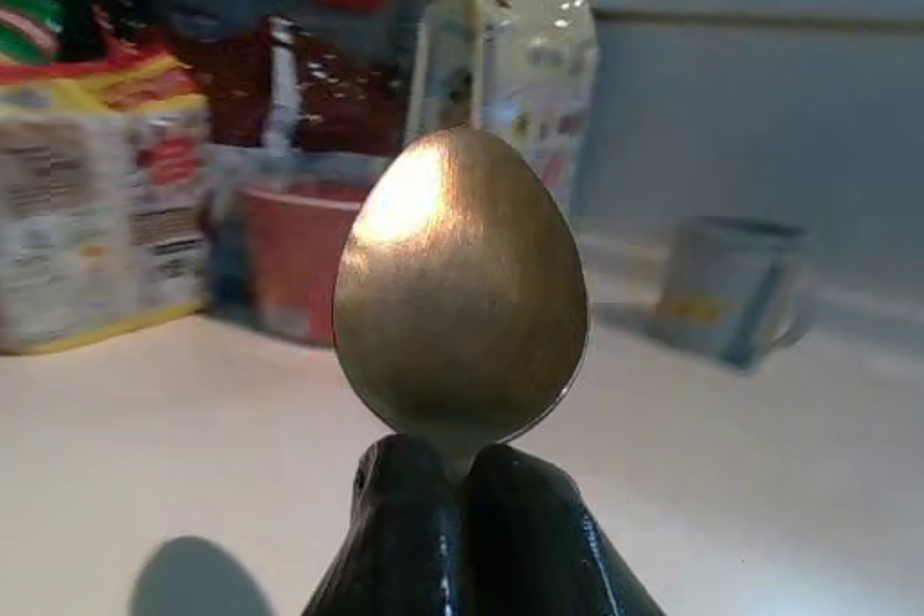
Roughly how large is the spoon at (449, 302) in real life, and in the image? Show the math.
Actual size ≈ 4.6 cm
Edges: (348, 379), (563, 217)
Apparent size = √((563 − 348)² + (379 − 217)²) = 269 px
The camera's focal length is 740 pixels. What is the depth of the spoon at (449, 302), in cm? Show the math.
Distance from the camera = focal length × actual size ÷ apparent size = 740 × 4.6 ÷ 269 = 12.7 cm
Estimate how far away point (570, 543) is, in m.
0.072
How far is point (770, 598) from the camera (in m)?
0.240
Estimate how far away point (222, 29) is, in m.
0.444
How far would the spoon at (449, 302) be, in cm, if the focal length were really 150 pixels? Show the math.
Distance from the camera = focal length × actual size ÷ apparent size = 150 × 4.6 ÷ 269 = 2.6 cm
